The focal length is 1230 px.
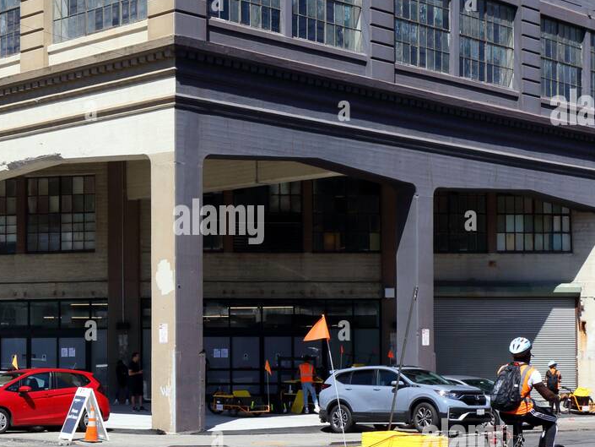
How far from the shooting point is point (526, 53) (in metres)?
40.7

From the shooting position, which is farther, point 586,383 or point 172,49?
point 586,383

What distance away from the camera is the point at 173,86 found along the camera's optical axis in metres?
29.1

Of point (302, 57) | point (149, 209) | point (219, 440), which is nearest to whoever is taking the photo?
point (219, 440)

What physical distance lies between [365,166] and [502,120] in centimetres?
667

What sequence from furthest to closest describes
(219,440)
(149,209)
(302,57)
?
1. (149,209)
2. (302,57)
3. (219,440)

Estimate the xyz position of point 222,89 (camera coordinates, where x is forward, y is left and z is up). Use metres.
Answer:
(30.22, 1.85, 3.30)

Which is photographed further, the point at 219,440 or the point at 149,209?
the point at 149,209

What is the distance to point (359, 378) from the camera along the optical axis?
96.7 feet

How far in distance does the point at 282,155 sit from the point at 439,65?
26.0ft

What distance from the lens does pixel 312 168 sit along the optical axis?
116 ft

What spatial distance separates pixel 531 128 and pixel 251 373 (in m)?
11.9

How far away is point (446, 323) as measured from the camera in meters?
41.9

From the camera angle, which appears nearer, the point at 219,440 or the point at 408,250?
the point at 219,440

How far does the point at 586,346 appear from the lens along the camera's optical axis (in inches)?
1678

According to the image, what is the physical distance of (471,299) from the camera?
1654 inches

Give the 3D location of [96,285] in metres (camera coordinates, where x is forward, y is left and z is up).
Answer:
(40.02, 6.61, -2.03)

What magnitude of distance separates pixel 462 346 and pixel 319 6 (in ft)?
45.8

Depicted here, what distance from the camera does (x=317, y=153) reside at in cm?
3267

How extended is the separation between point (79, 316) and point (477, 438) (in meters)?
18.2

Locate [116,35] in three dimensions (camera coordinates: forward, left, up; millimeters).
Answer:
(30853, 4557, 4750)

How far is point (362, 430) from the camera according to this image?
1210 inches

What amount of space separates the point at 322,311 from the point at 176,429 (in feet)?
40.7
